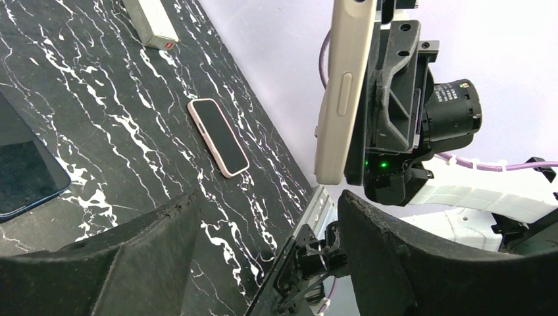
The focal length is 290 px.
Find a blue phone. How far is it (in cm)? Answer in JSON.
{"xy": [33, 176], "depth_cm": 26.2}
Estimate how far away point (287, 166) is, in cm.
70.1
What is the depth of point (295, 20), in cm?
66.7
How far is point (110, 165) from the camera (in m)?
0.337
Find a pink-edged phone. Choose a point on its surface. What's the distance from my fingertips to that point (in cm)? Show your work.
Where the fingertips would meet: at (269, 194), depth ≈ 14.9 cm
Pink-edged phone: at (212, 123), depth ≈ 51.2 cm
Forward = object depth - fingertip depth = 51.2 - 14.9 = 36.3 cm
Right of the fingertips ≈ -10.9 cm
Down from the fingertips ≈ -8.5 cm
Total distance = √(forward² + right² + down²) = √(36.3² + (-10.9)² + (-8.5)²) = 38.8 cm
